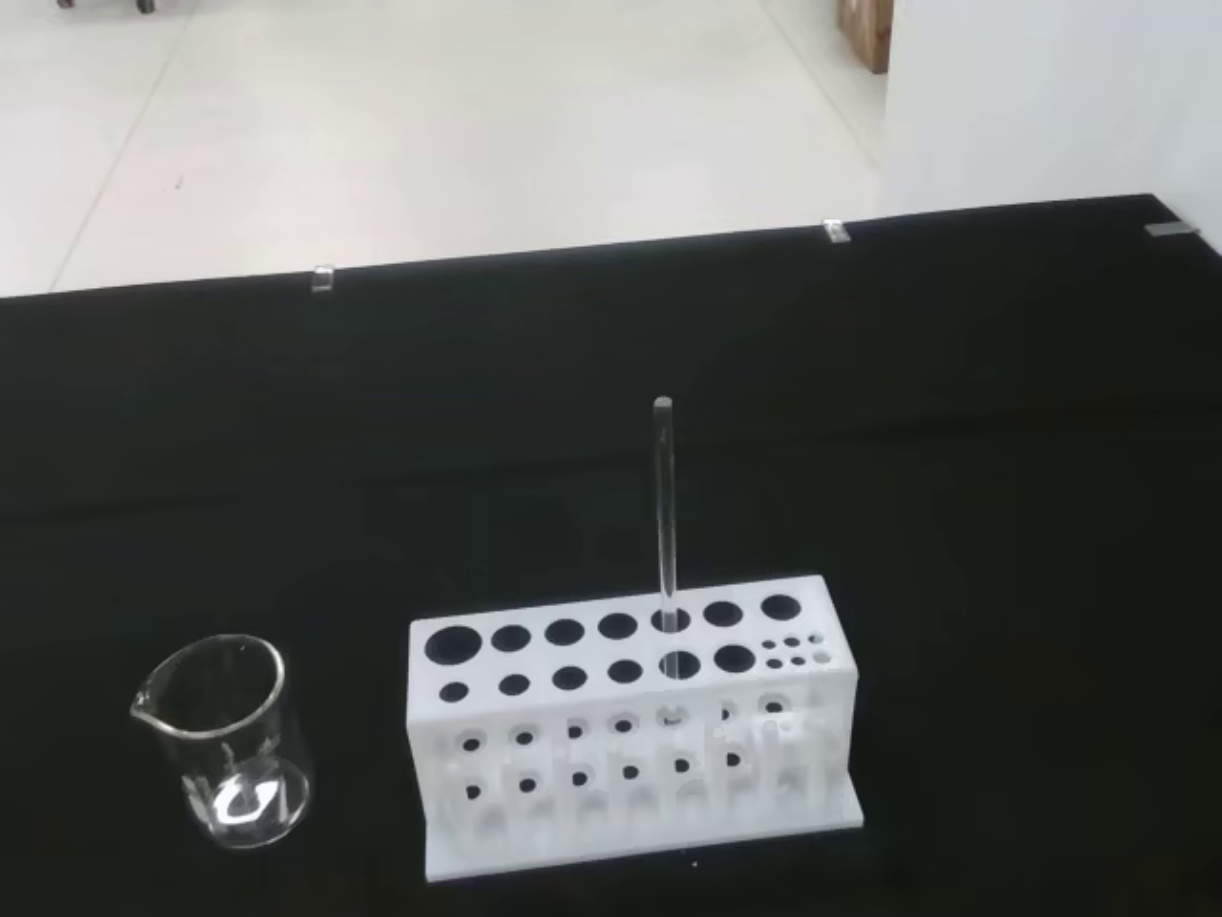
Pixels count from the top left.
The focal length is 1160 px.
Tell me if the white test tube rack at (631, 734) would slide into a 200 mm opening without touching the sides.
yes
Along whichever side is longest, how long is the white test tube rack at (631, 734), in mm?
roughly 226 mm
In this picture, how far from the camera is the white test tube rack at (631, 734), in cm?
roughly 61.7 cm
